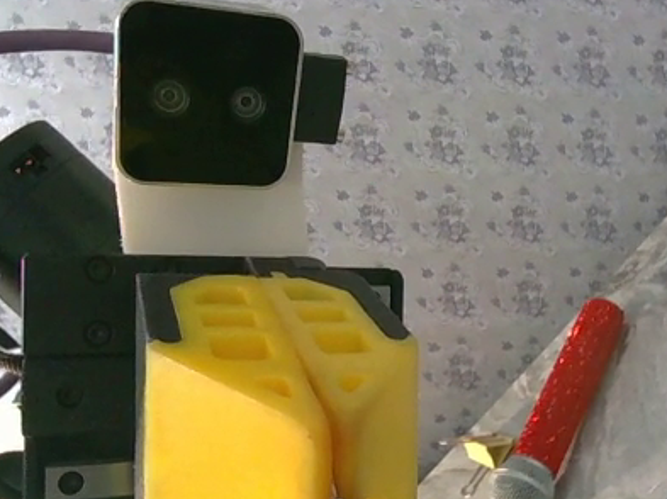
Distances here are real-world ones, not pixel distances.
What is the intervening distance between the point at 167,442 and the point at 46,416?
0.064 metres

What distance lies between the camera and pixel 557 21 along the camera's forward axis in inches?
28.83

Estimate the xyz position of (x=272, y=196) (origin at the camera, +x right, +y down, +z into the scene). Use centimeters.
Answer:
(-1.6, -1.3, 17.1)

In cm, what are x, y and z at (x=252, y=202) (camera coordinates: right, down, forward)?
(-2.1, -1.2, 17.0)

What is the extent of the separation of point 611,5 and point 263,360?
0.757 meters

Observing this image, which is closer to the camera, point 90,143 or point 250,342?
point 250,342

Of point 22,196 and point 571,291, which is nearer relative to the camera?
point 22,196

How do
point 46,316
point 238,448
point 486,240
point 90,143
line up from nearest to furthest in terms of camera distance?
point 238,448, point 46,316, point 90,143, point 486,240

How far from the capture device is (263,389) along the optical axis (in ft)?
0.331

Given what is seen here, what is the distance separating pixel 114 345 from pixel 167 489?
0.195ft

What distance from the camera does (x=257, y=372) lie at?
0.345ft

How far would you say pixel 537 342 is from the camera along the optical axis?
763 millimetres

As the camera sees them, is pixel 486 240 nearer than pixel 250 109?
No

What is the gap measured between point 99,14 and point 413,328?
0.472m

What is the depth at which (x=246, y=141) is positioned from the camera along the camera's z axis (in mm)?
164

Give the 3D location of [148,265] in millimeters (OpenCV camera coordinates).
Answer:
(-44, 4, 160)

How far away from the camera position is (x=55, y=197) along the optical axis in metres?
0.224

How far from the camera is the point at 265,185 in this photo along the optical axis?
169 mm

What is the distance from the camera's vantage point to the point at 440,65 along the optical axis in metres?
0.727

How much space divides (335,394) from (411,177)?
2.126 feet

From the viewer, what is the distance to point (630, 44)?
0.741 m

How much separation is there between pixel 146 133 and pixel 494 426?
0.594 metres

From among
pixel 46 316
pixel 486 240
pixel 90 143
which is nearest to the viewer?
pixel 46 316
